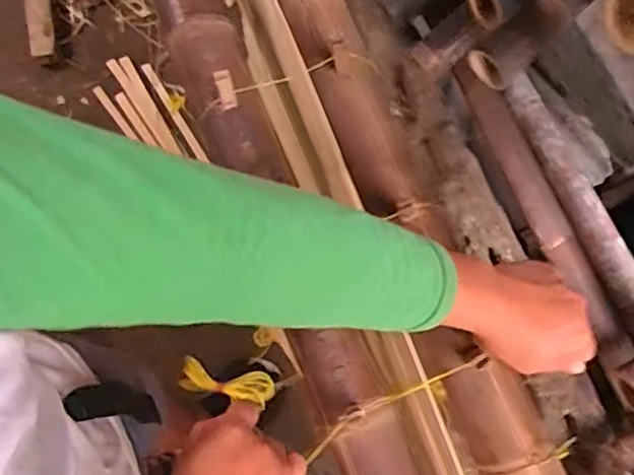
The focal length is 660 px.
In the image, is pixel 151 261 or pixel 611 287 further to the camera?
pixel 611 287

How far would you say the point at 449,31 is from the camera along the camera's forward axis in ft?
3.887

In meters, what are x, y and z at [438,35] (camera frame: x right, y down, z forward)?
(0.222, -0.371, 1.204)

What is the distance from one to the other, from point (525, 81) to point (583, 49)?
593 mm

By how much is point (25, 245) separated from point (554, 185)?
1.088m

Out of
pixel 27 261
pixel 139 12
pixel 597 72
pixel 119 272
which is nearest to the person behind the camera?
pixel 27 261

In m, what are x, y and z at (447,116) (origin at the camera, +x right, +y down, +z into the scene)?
(0.260, -0.242, 1.310)

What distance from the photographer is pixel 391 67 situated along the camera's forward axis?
1.350 metres

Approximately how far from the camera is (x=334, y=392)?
22.53 inches

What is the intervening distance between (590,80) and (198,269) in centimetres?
164.5

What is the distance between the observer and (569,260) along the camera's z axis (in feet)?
3.848

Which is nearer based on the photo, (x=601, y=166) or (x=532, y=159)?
(x=532, y=159)

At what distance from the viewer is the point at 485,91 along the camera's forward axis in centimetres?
125.9

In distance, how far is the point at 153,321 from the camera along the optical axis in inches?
15.01

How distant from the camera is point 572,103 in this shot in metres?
1.779

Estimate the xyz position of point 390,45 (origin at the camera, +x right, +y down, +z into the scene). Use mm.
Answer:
(148, -386, 1317)

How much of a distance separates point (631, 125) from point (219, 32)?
138.9 centimetres

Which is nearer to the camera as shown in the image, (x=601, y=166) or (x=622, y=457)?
(x=622, y=457)

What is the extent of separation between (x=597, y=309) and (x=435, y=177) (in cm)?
39.4

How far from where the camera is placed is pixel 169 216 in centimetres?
32.8

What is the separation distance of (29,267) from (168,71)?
1.288 meters

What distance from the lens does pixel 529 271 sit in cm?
55.6

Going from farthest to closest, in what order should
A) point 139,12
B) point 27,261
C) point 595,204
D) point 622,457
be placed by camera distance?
point 139,12, point 595,204, point 622,457, point 27,261
